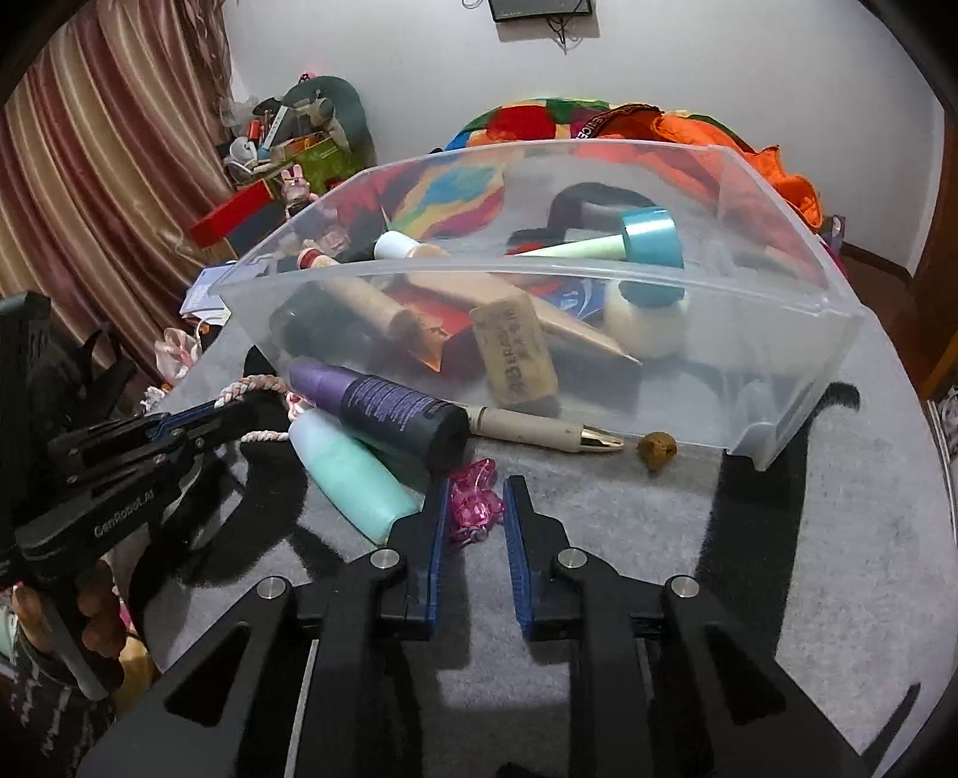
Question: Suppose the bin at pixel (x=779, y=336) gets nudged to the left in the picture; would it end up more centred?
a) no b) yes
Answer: b

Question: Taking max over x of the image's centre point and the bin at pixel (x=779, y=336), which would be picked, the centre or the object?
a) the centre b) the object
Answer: b

